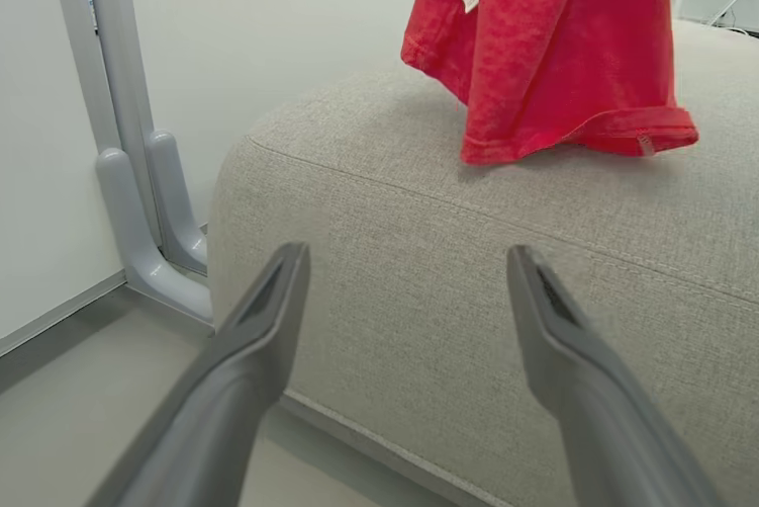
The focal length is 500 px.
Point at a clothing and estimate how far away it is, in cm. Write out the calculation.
Location: (552, 58)
Opposite edges: (408, 27), (669, 13)
Apparent size = √((669 − 408)² + (27 − 13)²) = 261 px
Actual size ≈ 15.8 cm
Distance from the camera = focal length × actual size ÷ apparent size = 500 × 15.8 ÷ 261 = 30.3 cm
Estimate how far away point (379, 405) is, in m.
0.385
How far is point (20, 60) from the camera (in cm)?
45.8
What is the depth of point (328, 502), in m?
0.473
